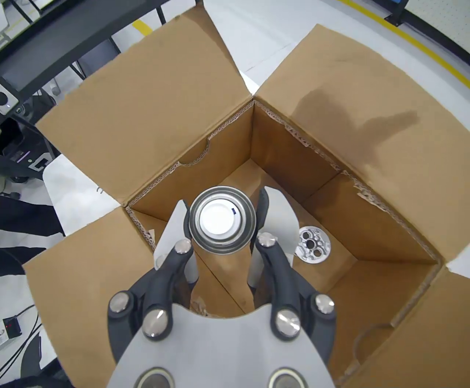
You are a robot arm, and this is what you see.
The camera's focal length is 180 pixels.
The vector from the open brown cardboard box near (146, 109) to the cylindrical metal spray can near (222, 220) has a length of 170 millimetres.
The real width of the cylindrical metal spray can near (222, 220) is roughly 39 millimetres.
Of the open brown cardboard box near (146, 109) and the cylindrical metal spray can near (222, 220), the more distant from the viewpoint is the open brown cardboard box.
